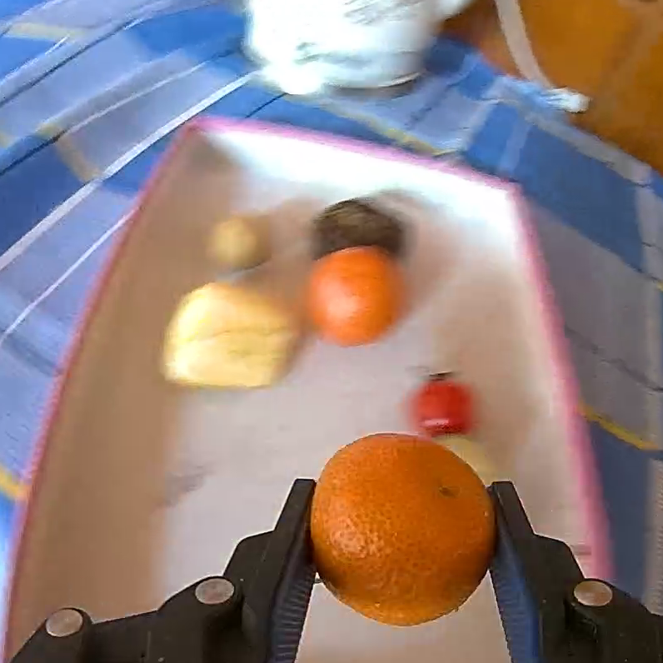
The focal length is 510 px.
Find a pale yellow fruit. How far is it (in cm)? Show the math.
Location: (231, 336)
Edge pixels: (222, 386), (239, 286)
Size in pixels = sqrt((239 - 222)**2 + (386 - 286)**2) = 101 px
Physical size ~ 3.7 cm
Distance from the camera = focal length * physical size / size in pixels = 510 * 3.7 / 101 = 18.7 cm
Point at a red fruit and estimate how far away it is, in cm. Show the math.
Location: (444, 404)
Edge pixels: (410, 404), (472, 404)
Size in pixels = 472 - 410 = 62 px
Physical size ~ 2.4 cm
Distance from the camera = focal length * physical size / size in pixels = 510 * 2.4 / 62 = 19.7 cm
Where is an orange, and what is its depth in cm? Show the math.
Location: (402, 513)
Edge pixels: (311, 529), (495, 529)
Size in pixels = 495 - 311 = 184 px
Physical size ~ 3.6 cm
Distance from the camera = focal length * physical size / size in pixels = 510 * 3.6 / 184 = 10.0 cm
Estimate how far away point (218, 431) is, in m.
0.177
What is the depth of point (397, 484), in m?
0.095
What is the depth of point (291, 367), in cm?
20.2
